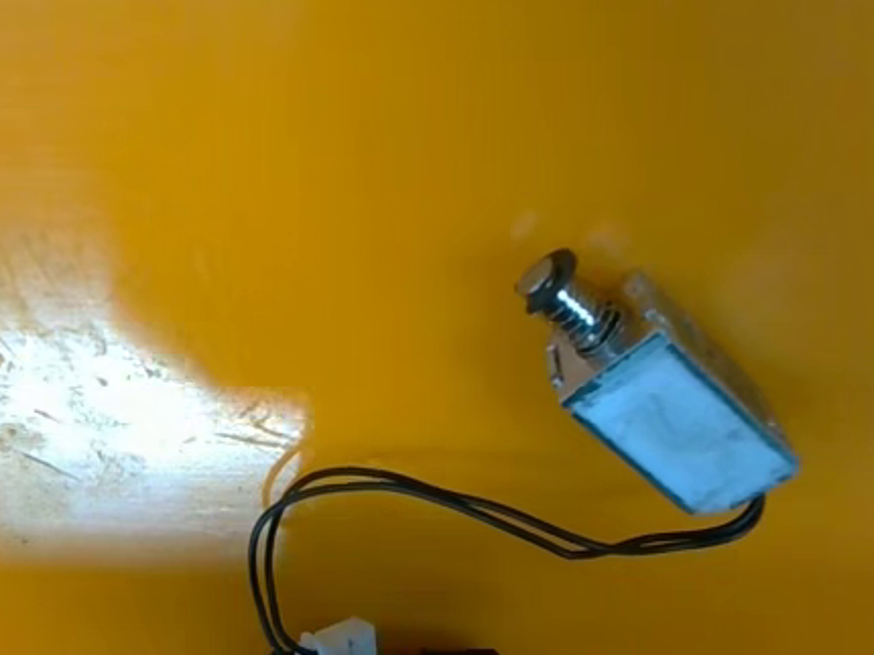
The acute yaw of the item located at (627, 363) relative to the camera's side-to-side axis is 42 degrees.
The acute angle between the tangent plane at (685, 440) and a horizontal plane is 3 degrees.
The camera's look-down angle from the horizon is 57 degrees.
